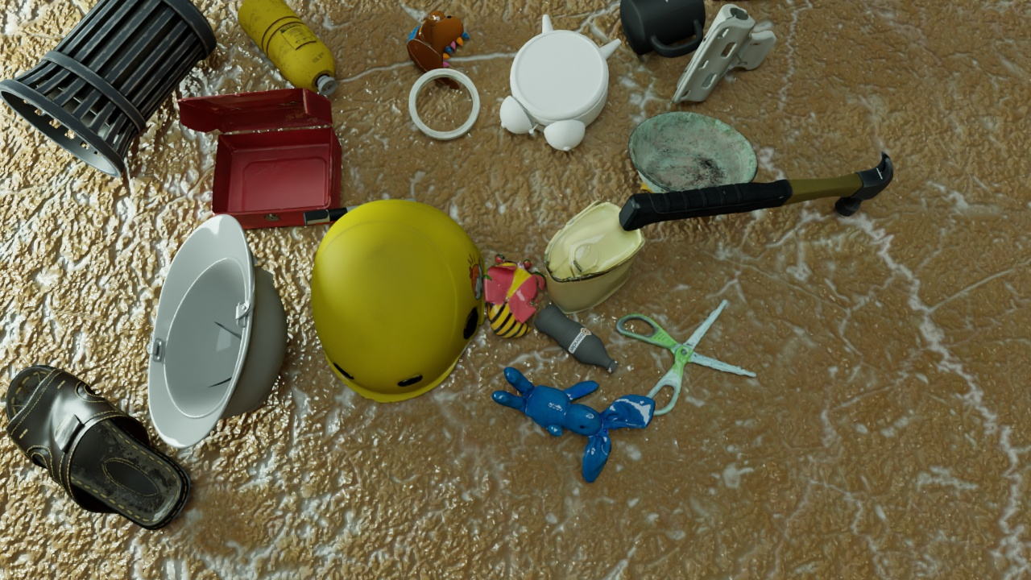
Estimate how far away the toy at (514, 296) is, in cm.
88.4
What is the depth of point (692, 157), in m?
0.894
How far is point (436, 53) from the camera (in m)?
0.973
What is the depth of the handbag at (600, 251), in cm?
85.7
